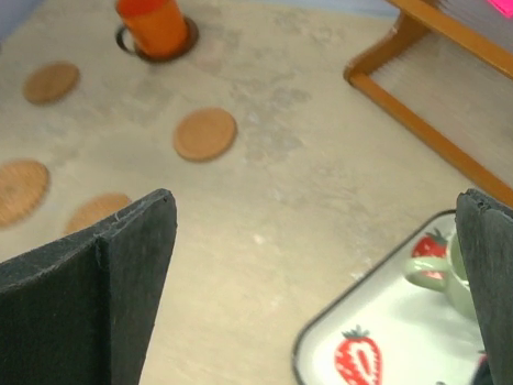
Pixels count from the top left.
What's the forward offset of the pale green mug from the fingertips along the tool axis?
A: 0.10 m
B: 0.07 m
A
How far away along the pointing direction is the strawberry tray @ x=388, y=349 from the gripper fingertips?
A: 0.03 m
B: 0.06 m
B
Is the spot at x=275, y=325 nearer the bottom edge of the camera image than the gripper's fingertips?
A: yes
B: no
A
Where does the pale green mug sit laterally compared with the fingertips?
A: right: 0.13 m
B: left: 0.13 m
A
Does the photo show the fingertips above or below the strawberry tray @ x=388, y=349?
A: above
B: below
A
